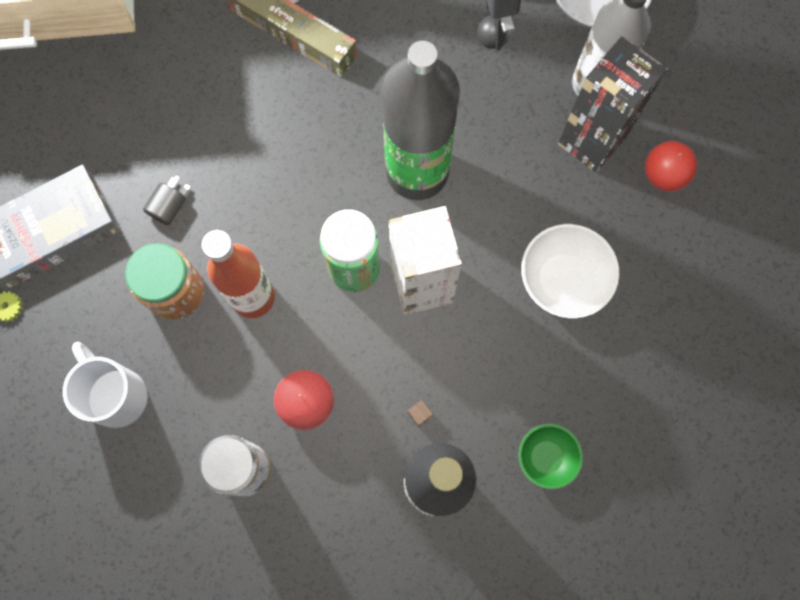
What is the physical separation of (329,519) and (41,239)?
0.525 metres

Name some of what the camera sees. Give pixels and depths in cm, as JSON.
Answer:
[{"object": "bowl", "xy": [570, 271], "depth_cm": 114.9}, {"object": "bottle", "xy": [238, 276], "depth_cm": 98.4}]

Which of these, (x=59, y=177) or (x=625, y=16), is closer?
(x=625, y=16)

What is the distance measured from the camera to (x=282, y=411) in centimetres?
105.1

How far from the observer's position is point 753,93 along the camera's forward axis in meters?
1.217

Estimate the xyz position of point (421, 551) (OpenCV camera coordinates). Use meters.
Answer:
(0.027, 0.314, 1.065)

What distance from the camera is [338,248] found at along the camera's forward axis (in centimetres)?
101.2

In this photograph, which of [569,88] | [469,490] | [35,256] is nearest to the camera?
[469,490]

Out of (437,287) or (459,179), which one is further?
(459,179)

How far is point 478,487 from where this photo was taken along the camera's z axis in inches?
42.67

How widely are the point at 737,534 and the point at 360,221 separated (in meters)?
0.611

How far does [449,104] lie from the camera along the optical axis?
3.113ft

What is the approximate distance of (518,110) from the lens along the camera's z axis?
1.212 metres

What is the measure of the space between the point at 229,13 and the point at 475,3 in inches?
14.21

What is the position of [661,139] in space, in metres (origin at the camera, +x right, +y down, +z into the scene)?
(0.368, -0.226, 1.200)

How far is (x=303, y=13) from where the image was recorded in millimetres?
1200

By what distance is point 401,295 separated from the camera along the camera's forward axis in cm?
109.5

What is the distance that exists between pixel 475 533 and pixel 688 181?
541 mm
